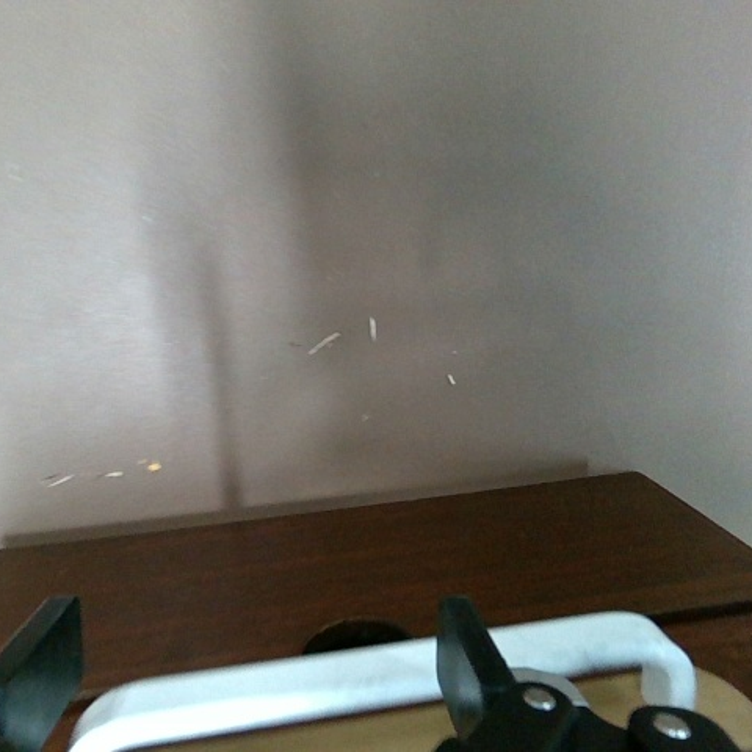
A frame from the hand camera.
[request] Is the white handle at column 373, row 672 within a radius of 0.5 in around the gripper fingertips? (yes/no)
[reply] No
